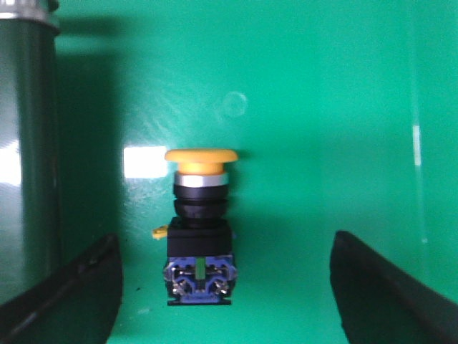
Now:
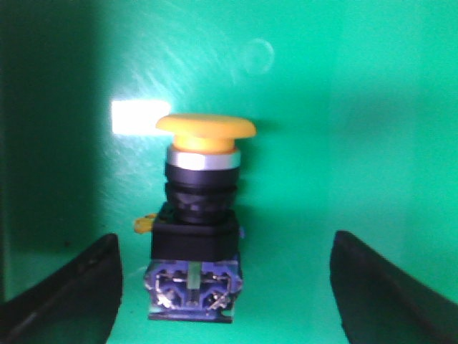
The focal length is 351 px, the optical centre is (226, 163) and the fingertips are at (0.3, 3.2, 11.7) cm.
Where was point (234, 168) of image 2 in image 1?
[224, 185]
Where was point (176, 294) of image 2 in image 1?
[187, 284]
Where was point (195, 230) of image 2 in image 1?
[198, 232]
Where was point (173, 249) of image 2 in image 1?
[183, 248]
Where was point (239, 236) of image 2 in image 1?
[232, 237]
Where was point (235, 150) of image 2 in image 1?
[224, 172]
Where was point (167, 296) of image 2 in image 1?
[180, 286]
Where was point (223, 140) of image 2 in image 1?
[215, 164]
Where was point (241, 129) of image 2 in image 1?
[227, 156]
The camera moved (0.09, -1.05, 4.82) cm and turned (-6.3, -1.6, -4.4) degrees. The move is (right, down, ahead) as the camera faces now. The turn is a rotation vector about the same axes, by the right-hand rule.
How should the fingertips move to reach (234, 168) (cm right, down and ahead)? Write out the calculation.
Match in image 1: (224, 185)
Lens distortion: small
Corrected for the turn = (224, 185) rotated by (6.3, 1.6, 4.4) degrees = (234, 147)
Parallax in y = 147 - 168 = -21 px
Pixels from centre = 147 - 163 = -16 px
Depth = (focal length * move down - pixels from centre * move ahead) / parallax = (351 * (-1.05) - (-16) * 4.82) / (-21) = (-368.55 - (-77.12)) / (-21) = -291.43 / (-21) = 13.9 cm
Right of the camera = (x - centre x) * depth / focal length = (234 - 226) * 13.9 / 351 = 0.3 cm
Down from the camera = (y - centre y) * depth / focal length = (168 - 163) * 13.9 / 351 = 0.2 cm
Offset = (right, down, depth) - fingertips = (0.3, 0.2, 13.9) - (0.3, 3.2, 11.7) = (0.0, -3.0, 2.2) cm
Between the fingers? no
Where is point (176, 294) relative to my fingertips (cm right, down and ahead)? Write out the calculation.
Match in image 1: (187, 284)
Lens distortion: small
Corrected for the turn = (187, 284) rotated by (6.3, 1.6, 4.4) degrees = (191, 239)
Parallax in y = 239 - 294 = -55 px
Pixels from centre = 239 - 163 = 76 px
Depth = (focal length * move down - pixels from centre * move ahead) / parallax = (351 * (-1.05) - 76 * 4.82) / (-55) = (-368.55 - 366.32) / (-55) = -734.87 / (-55) = 13.4 cm
Right of the camera = (x - centre x) * depth / focal length = (176 - 226) * 13.4 / 351 = -1.9 cm
Down from the camera = (y - centre y) * depth / focal length = (294 - 163) * 13.4 / 351 = 5.0 cm
Offset = (right, down, depth) - fingertips = (-1.9, 5.0, 13.4) - (0.3, 3.2, 11.7) = (-2.2, 1.8, 1.7) cm
Between the fingers? no
